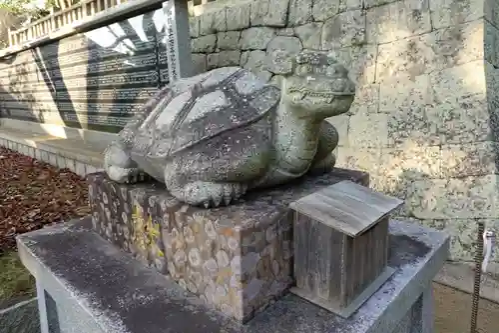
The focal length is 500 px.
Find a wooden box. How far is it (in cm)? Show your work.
Location: (341, 245)
Edges: (330, 310), (352, 182)
Apparent size = √((352 - 330)² + (310 - 182)²) = 130 px
True size ≈ 45.6 cm
Distance = focal length × true size / apparent size = 500 × 45.6 / 130 = 175.4 cm
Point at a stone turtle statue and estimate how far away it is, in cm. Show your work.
Location: (236, 130)
Edges: (104, 166), (353, 96)
Apparent size = √((353 - 104)² + (166 - 96)²) = 259 px
True size ≈ 96.1 cm
Distance = focal length × true size / apparent size = 500 × 96.1 / 259 = 185.5 cm
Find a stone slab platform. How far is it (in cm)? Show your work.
Location: (209, 237)
Edges: (93, 223), (292, 249)
Apparent size = √((292 - 93)² + (249 - 223)²) = 201 px
True size ≈ 72.6 cm
Distance = focal length × true size / apparent size = 500 × 72.6 / 201 = 180.6 cm
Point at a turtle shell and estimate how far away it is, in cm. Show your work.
Location: (206, 110)
Edges: (136, 141), (274, 86)
Apparent size = √((274 - 136)² + (141 - 86)²) = 149 px
True size ≈ 56.7 cm
Distance = focal length × true size / apparent size = 500 × 56.7 / 149 = 190.3 cm
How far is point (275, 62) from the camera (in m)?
1.737
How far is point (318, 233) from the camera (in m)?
1.710
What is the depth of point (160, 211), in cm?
192.7
